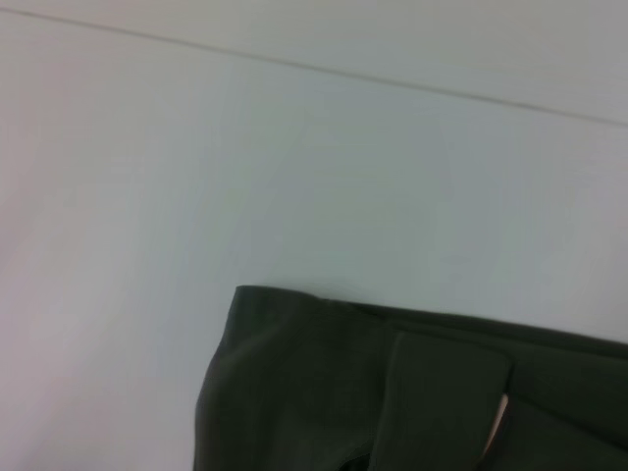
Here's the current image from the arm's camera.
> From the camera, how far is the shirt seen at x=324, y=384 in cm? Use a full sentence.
Relative to the camera, the shirt seen at x=324, y=384 sits at a depth of 33.7 cm.
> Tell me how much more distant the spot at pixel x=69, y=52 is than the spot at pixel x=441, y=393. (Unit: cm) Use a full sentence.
The spot at pixel x=69, y=52 sits deeper in the scene than the spot at pixel x=441, y=393, by 27.1 cm.
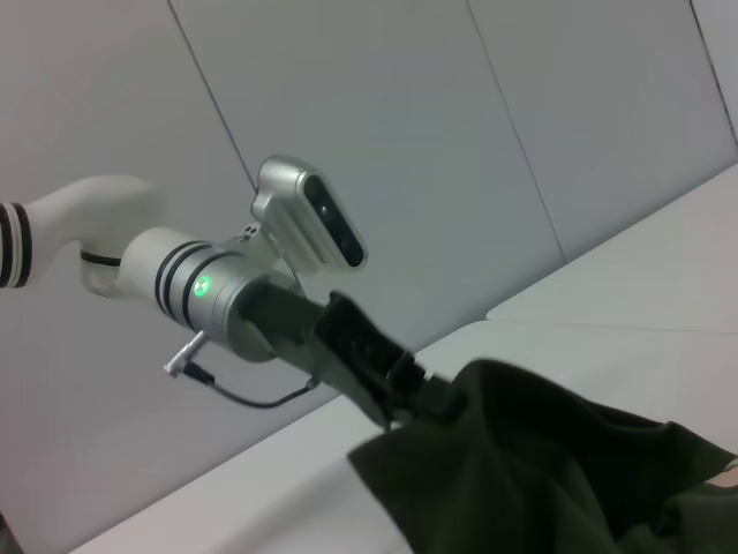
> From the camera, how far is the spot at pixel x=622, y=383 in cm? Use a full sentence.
Relative to the camera, the spot at pixel x=622, y=383 sits at a depth of 59.3 cm.
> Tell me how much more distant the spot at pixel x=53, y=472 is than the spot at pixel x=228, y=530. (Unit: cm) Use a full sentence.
The spot at pixel x=53, y=472 sits deeper in the scene than the spot at pixel x=228, y=530, by 10.9 cm.
